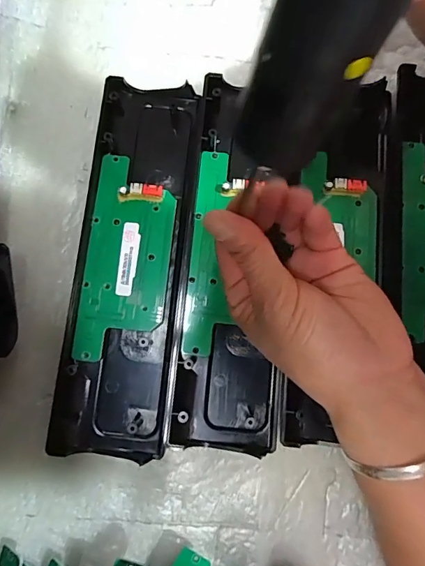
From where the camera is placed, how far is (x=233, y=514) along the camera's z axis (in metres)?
0.261

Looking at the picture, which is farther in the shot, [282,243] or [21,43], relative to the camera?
[21,43]

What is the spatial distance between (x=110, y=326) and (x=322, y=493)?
0.557 ft

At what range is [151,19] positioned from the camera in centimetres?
30.6

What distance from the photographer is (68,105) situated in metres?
0.296

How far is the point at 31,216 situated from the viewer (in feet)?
0.934

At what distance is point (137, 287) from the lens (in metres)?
0.268

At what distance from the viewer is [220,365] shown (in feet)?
0.888

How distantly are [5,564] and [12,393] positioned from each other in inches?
3.64

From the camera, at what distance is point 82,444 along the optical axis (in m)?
0.255

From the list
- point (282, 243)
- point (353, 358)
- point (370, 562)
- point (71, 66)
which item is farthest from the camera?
point (71, 66)

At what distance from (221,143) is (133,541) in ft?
0.878

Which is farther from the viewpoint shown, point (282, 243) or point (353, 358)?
point (282, 243)

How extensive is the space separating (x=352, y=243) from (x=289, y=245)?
0.078 meters

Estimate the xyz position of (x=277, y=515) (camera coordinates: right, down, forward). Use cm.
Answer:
(4.0, 14.3, 26.0)

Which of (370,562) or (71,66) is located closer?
(370,562)

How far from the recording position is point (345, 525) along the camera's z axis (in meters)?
0.264

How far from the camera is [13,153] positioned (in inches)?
11.42

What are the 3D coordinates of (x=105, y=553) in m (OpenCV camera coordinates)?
(-0.065, 0.164, 0.257)

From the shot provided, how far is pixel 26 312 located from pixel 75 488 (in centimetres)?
11.5

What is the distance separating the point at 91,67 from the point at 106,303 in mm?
180

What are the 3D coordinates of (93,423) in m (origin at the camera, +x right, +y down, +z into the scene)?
(-0.075, 0.088, 0.261)

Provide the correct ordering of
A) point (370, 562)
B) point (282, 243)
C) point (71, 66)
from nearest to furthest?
point (282, 243) → point (370, 562) → point (71, 66)
